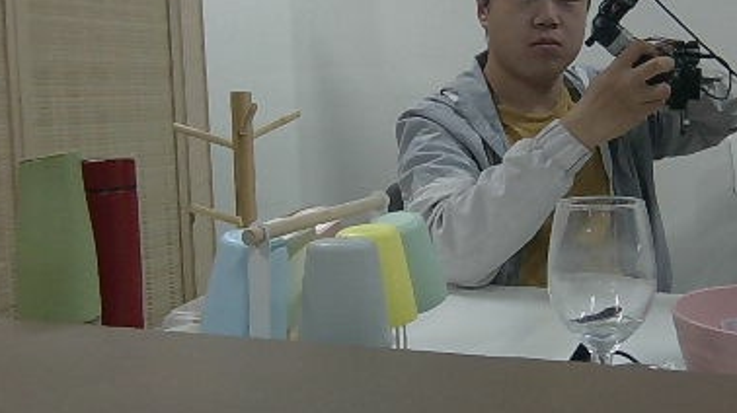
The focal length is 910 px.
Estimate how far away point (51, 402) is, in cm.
52.7
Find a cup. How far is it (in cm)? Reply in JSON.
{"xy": [342, 277], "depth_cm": 70.5}
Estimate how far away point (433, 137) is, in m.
1.37
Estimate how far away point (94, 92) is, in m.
1.74
